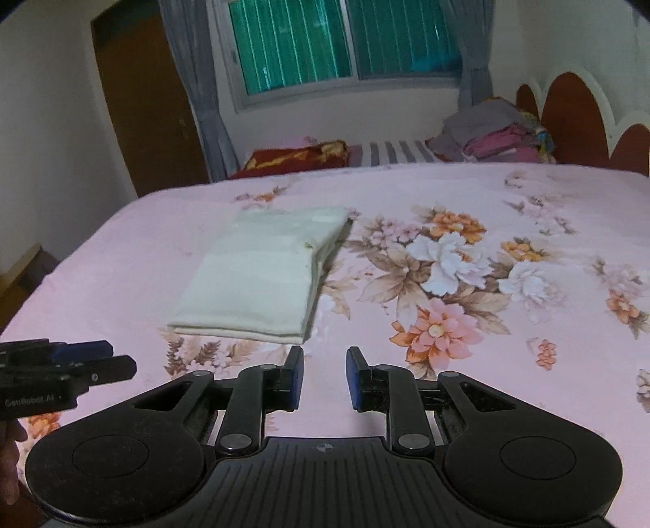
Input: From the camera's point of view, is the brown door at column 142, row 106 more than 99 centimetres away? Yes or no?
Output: Yes.
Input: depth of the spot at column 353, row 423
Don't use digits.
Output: Twenty-four centimetres.
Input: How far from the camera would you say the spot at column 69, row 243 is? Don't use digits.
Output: One hundred seventy-three centimetres.
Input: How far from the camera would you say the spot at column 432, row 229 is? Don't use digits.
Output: Forty-six centimetres.
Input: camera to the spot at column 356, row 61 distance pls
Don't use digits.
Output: One hundred seventy centimetres.
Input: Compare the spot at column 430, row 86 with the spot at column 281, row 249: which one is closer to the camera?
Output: The spot at column 281, row 249.
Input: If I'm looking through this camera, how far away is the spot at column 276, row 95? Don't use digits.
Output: One hundred eighty-seven centimetres.
